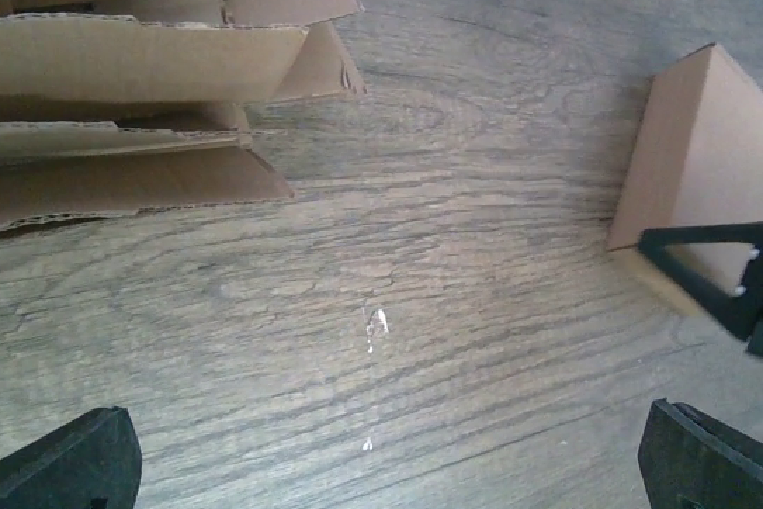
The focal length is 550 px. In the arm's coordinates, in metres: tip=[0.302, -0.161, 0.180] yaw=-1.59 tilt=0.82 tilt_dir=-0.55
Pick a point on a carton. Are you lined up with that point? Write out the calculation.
Carton: at (700, 169)
Where the gripper would land if lowered straight down: (203, 401)
Error right in the image ≈ 0.312 m
Error up in the image ≈ 0.146 m
Image right, in the arm's axes = (cos(yaw), sin(yaw)) = (cos(-1.59), sin(-1.59)) = (-0.019, -1.000)
Image up, in the arm's axes = (-sin(yaw), cos(yaw)) = (1.000, -0.019)
Move = error right · image right + error up · image up = 0.312 · (-0.019, -1.000) + 0.146 · (1.000, -0.019) = (0.140, -0.315) m
Goal = tip + move = (0.302, -0.161) + (0.140, -0.315) = (0.442, -0.476) m
Length of the move = √(0.140² + (-0.315)²) = 0.345 m
Lined up (within 0.02 m)? 0.345 ≥ 0.02, so no
